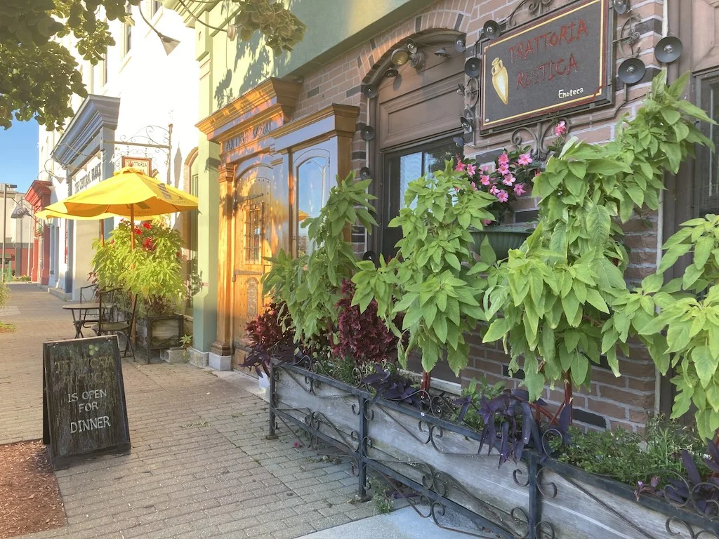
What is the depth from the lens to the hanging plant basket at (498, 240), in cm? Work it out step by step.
Edge pixels: (471, 232), (532, 232)
Physical size across the line of sight ~ 33.7 cm
Size in the image = 532 - 471 = 61 px
Focal length ~ 550 px
Distance = focal length * physical size / size in the image = 550 * 33.7 / 61 = 303.9 cm
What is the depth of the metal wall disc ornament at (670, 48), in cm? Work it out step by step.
Edge pixels: (654, 49), (682, 49)
Physical size across the line of sight ~ 13.8 cm
Size in the image = 682 - 654 = 28 px
Distance = focal length * physical size / size in the image = 550 * 13.8 / 28 = 271.1 cm
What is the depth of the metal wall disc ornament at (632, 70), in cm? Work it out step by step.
Edge pixels: (617, 71), (646, 71)
Physical size across the line of sight ~ 14.2 cm
Size in the image = 646 - 617 = 29 px
Distance = focal length * physical size / size in the image = 550 * 14.2 / 29 = 269.3 cm
